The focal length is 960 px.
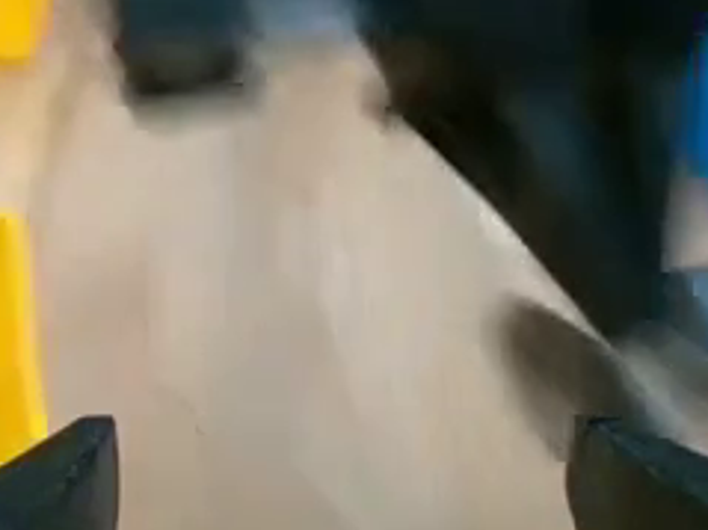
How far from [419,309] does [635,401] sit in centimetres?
8.2

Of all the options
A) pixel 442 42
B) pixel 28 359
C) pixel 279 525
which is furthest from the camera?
pixel 279 525

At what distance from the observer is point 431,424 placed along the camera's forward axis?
314 millimetres

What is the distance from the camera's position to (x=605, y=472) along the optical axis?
0.325ft

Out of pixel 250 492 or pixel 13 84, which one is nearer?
pixel 250 492

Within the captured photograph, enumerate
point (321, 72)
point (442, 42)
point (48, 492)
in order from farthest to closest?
1. point (321, 72)
2. point (442, 42)
3. point (48, 492)

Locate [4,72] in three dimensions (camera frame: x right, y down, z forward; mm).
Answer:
(-171, -94, 451)

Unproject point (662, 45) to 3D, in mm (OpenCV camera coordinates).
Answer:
(59, -42, 194)

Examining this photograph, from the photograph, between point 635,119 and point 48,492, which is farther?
point 635,119

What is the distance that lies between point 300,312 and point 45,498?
0.886 ft

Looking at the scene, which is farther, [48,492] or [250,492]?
[250,492]

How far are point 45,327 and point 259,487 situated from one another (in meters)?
0.095

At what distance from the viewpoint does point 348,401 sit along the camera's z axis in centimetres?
31.5

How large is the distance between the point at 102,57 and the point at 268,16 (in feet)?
1.075

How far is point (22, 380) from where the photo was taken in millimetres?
224

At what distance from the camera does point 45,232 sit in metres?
0.355

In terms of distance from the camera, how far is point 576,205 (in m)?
0.194

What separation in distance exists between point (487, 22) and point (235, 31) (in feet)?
0.154

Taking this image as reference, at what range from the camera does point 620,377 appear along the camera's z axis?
0.355 metres

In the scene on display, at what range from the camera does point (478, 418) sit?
1.050ft

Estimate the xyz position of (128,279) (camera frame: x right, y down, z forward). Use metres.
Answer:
(-0.083, 0.006, 0.342)

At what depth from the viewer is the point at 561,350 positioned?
36.0cm

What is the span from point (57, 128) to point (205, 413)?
7.32 inches
